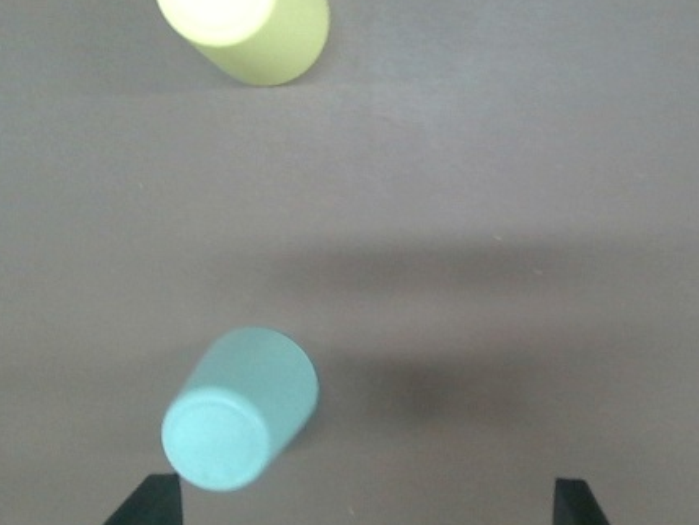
1. How far is the point at <204, 49> from where the picture was taken? Report lengths in centimeters.
31
2. dist the point at <263, 111> to the point at <87, 279>? Report lengths in centimeters.
15
3. Distance from the point at <70, 36> to the point at <204, 49>? Report lengths in centimeters.
12
4. I need to know if the point at <266, 39> is closer than 70 centimeters to the camera. True or false?
True
5. How far would I have to move to get from the point at <266, 39> to the point at <44, 66> in a straight line? Report lengths in centimeters.
16
6. How far is the point at <263, 111> from me, looking through this camera? Report lengths in centimeters.
38
7. Tell me the distance between the camera and the point at <44, 66>. Report lengths in centimeters.
39
8. Check: the point at <87, 279> nearer than 20 centimeters to camera? True or false?
False
